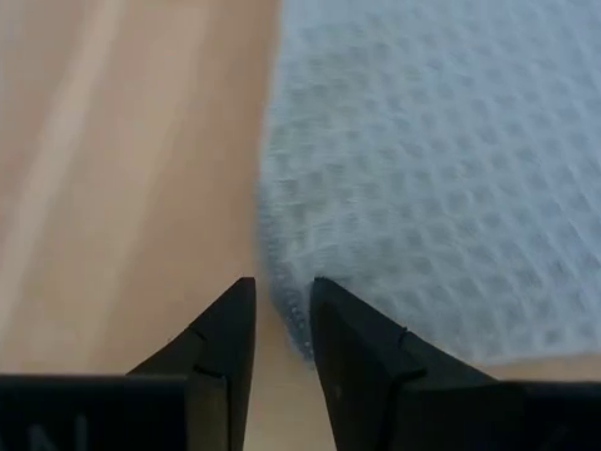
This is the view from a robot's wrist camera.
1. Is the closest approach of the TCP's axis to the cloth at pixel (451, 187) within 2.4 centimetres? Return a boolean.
False
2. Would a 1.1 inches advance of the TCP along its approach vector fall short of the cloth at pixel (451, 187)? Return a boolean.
False
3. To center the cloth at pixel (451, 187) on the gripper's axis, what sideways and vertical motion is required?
Right by 4.7 centimetres / up by 2.8 centimetres
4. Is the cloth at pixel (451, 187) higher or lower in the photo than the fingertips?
Higher
